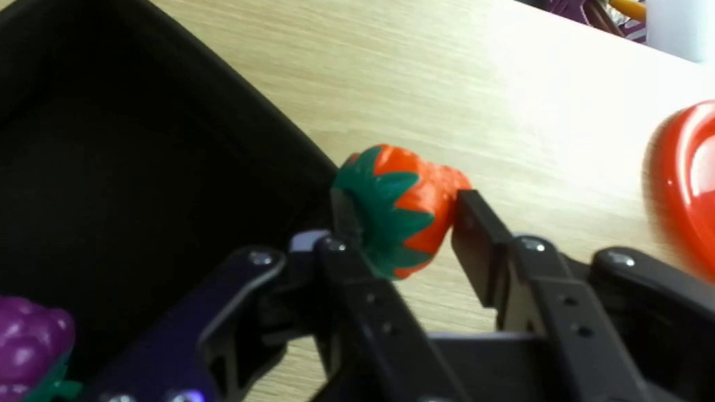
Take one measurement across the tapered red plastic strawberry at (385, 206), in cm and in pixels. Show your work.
Physical span: about 4.0 cm
Opposite edges: (333, 182), (444, 235)
Apparent span = sqrt((444 - 333)^2 + (235 - 182)^2) = 123 px
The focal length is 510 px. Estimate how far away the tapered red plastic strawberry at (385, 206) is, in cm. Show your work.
Depth = focal length * physical span / apparent span = 510 * 4.0 / 123 = 16.6 cm
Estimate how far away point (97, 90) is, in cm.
23.5
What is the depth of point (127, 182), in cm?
22.7
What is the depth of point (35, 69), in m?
0.211
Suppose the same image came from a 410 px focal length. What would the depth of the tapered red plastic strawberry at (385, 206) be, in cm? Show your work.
Depth = focal length * physical span / apparent span = 410 * 4.0 / 123 = 13.3 cm
